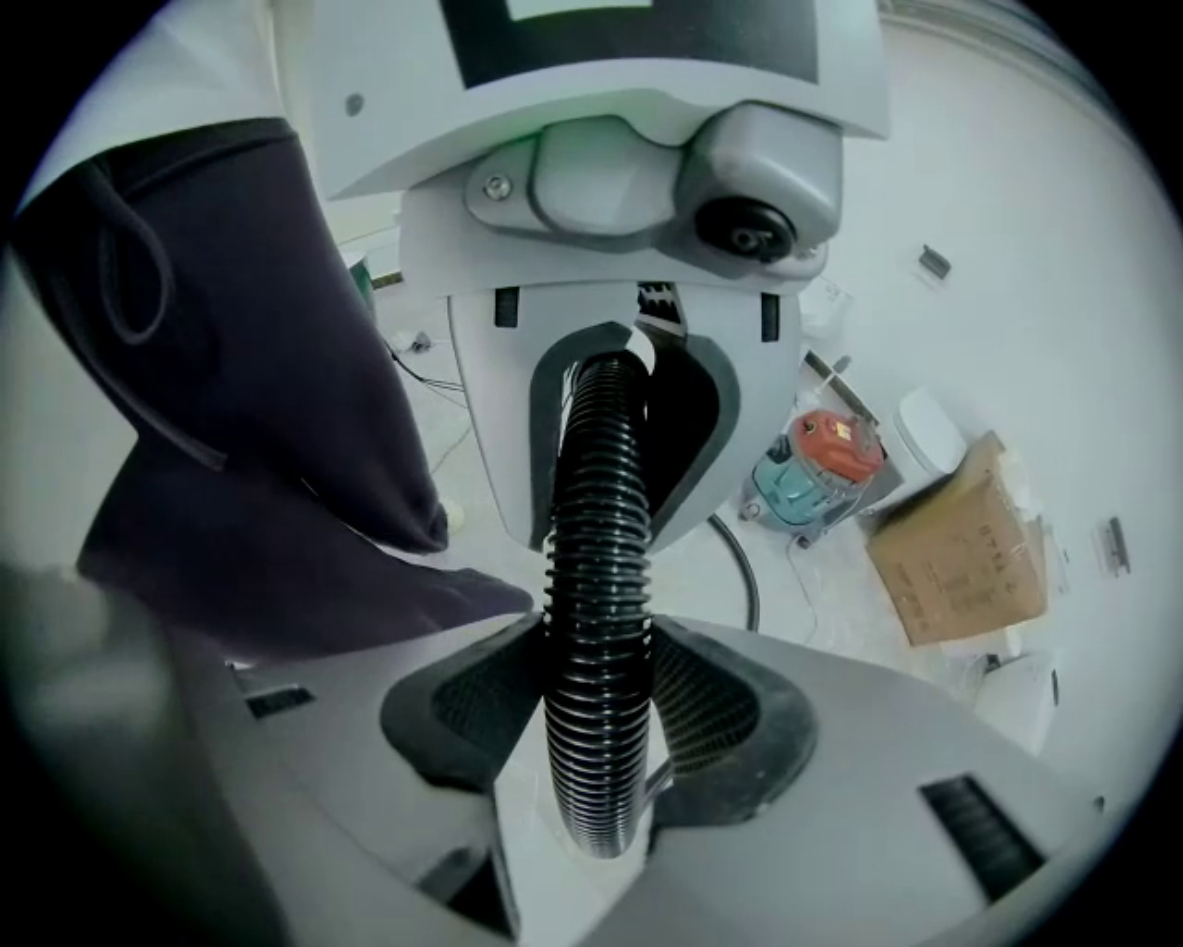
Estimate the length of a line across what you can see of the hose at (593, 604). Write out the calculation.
Actual size ≈ 3.2 cm
Endpoints: (548, 604), (646, 604)
Size in the image = 646 - 548 = 98 px
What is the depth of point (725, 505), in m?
1.009
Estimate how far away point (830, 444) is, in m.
0.670
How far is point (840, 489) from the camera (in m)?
0.679
